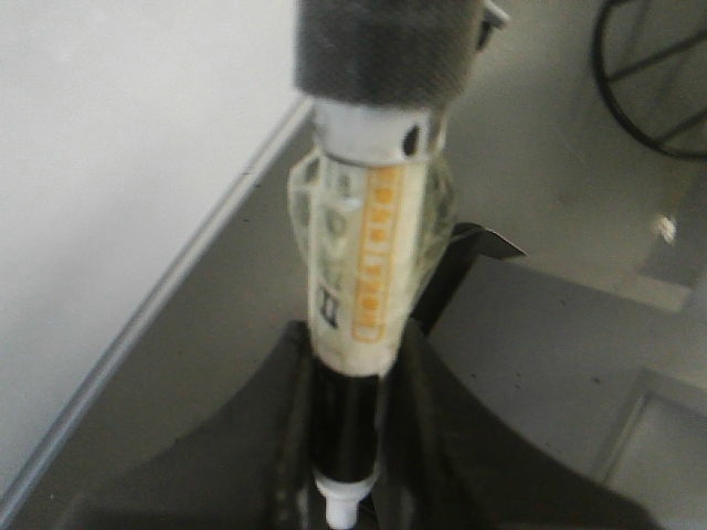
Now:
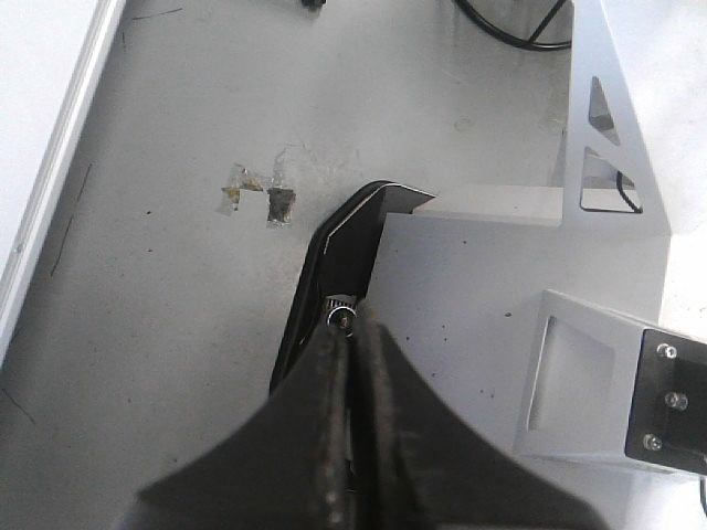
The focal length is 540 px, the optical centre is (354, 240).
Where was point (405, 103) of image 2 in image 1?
[520, 160]
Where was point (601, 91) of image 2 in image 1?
out of view
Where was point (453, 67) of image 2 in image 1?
[575, 142]
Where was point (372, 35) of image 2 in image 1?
[510, 89]
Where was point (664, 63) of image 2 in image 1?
out of view
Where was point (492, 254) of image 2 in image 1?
[591, 320]
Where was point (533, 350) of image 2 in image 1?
[617, 421]
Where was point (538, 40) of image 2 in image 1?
[666, 144]
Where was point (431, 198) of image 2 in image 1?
[520, 253]
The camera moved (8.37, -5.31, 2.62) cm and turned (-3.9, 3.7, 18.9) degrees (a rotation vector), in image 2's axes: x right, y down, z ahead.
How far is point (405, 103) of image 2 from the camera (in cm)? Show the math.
In image 1: (520, 160)
Lens distortion: small
Without the rotation = (520, 160) rotated by (3.9, -3.7, -18.9) degrees = (445, 80)
Disparity in x = 445 - 405 = 40 px
Pixels from centre = 445 - 354 = 91 px
Depth = (focal length * move right - pixels from centre * move ahead) / disparity = (540 * 8.37 - 91 * 2.62) / 40 = (4519.8 - 238.42) / 40 = 4281.38 / 40 = 107.0 cm
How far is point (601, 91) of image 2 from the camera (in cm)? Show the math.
In image 1: out of view, so can't triangulate
Estimated depth ≈ 38.8 cm
